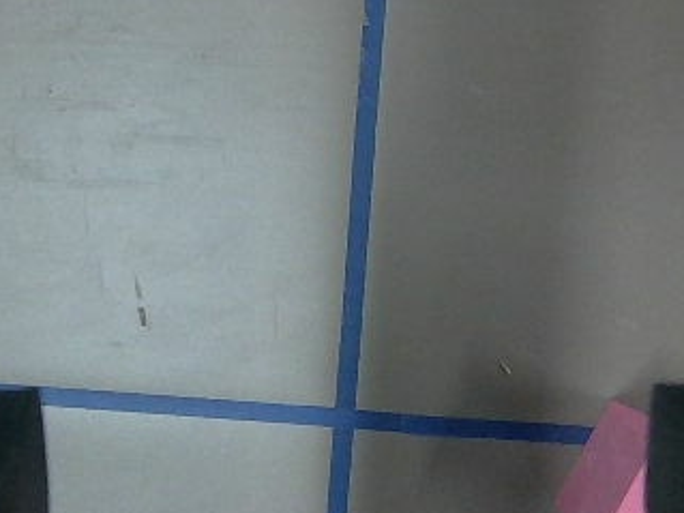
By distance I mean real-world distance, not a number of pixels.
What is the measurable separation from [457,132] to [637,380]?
147 millimetres

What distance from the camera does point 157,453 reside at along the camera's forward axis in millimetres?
504

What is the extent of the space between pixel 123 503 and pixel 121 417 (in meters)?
0.045

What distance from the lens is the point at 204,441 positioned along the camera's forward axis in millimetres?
502

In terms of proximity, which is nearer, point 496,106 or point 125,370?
point 496,106

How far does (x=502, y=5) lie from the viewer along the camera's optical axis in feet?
1.483

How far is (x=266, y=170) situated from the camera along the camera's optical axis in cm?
47.0

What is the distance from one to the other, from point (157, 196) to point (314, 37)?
106 mm

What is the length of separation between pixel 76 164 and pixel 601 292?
0.255 meters

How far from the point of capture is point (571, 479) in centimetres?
50.1

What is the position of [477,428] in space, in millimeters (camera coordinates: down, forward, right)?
(82, 501, 65)

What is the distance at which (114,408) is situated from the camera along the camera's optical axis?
49.9 centimetres

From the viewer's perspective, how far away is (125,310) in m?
0.486

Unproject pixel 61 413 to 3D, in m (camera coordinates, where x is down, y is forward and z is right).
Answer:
(0.078, 0.499, -0.139)

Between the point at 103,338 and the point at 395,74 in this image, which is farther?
the point at 103,338

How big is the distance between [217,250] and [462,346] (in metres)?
0.126

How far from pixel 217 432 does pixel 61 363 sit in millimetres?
84

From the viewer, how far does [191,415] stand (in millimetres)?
500

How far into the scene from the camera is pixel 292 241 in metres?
0.478

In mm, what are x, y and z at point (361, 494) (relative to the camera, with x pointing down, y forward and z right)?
(117, 509, 9)
